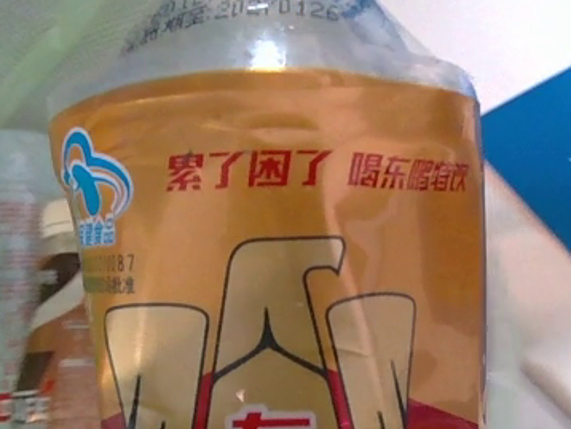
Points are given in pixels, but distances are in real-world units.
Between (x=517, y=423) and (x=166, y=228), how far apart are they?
0.61 m

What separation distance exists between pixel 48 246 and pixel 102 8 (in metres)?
0.11

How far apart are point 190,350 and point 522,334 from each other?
594 millimetres

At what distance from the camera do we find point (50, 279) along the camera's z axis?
0.28 m

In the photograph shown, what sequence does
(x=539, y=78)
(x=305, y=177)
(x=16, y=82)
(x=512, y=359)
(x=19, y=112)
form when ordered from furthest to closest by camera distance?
(x=512, y=359)
(x=539, y=78)
(x=19, y=112)
(x=16, y=82)
(x=305, y=177)

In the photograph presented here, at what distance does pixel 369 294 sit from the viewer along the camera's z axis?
60 mm

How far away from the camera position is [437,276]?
64 millimetres

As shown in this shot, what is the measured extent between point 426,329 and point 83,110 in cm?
4.3

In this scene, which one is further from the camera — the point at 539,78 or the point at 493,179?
the point at 493,179

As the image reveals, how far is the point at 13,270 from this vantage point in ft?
0.96

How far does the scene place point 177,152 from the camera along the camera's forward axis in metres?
0.06

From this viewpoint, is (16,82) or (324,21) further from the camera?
(16,82)

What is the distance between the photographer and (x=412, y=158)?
0.06 metres

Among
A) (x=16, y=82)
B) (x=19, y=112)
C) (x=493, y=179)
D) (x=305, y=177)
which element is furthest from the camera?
(x=493, y=179)

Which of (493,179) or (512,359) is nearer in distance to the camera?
(493,179)

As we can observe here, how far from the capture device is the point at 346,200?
0.06 m

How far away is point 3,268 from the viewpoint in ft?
0.96

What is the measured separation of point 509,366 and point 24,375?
0.48 metres

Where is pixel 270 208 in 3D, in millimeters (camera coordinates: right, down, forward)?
(-1, -1, 59)

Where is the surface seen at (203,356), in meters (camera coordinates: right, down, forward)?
(-0.008, 0.014, 0.060)

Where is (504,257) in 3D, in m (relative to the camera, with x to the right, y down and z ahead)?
(0.189, 0.037, 0.535)

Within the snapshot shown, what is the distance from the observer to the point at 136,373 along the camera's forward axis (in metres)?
0.06

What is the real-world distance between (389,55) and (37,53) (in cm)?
21.3
